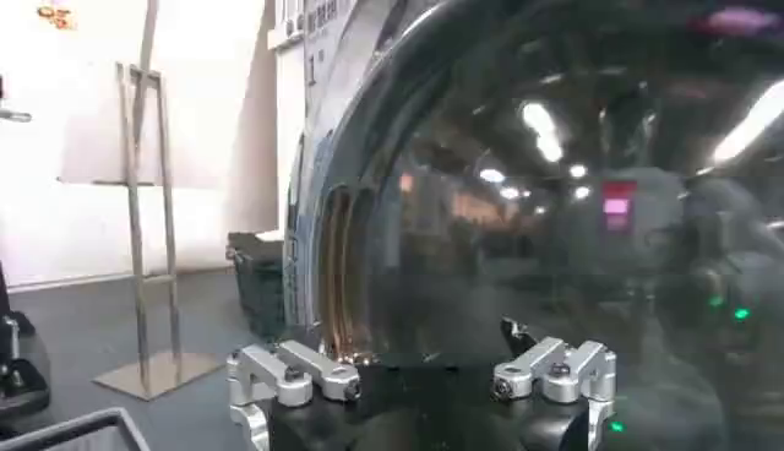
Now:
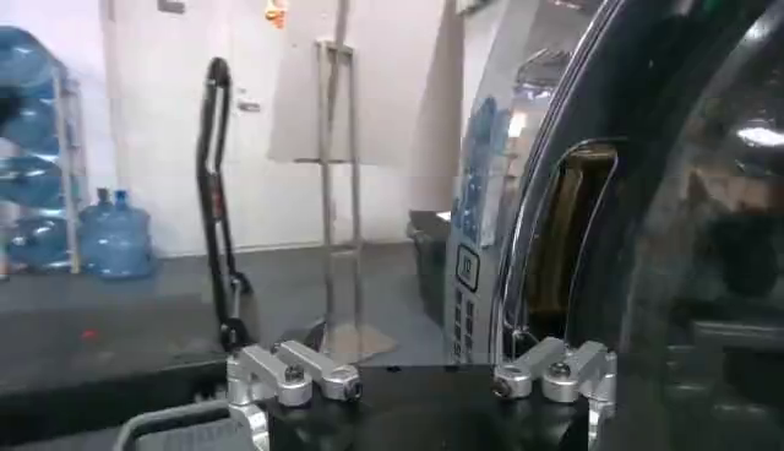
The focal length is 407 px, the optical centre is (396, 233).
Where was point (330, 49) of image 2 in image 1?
[134, 72]
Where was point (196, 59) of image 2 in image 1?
out of view
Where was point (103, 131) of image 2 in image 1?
out of view
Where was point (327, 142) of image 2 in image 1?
[134, 164]
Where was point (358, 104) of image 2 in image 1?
[168, 127]
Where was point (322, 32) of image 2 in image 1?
[125, 52]
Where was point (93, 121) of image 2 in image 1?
out of view
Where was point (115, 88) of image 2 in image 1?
out of view
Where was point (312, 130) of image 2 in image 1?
[116, 151]
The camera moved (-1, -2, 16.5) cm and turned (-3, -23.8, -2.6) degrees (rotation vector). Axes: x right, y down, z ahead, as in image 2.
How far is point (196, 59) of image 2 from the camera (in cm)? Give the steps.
Match in image 1: out of view, so can't triangulate
Estimated depth: about 280.0 cm
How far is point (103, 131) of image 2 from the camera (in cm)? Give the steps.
Match in image 1: out of view, so can't triangulate
Estimated depth: about 260.8 cm
